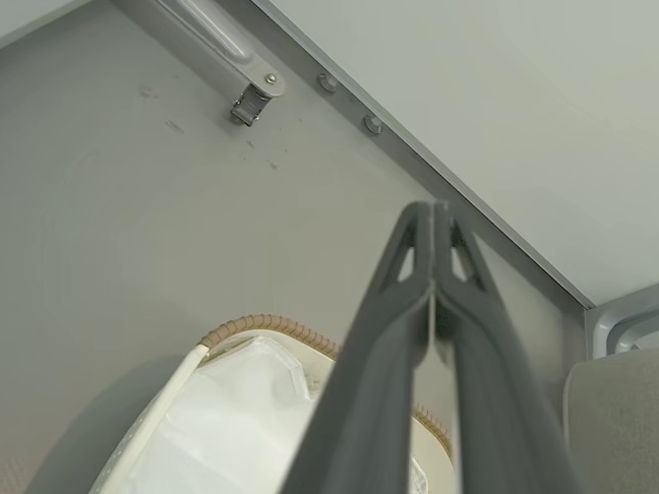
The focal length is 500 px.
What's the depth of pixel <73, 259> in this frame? 505mm
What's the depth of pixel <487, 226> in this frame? 890mm
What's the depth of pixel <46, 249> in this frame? 495mm
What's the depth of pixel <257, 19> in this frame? 740mm
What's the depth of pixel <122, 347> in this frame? 501mm
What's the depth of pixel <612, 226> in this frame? 749mm
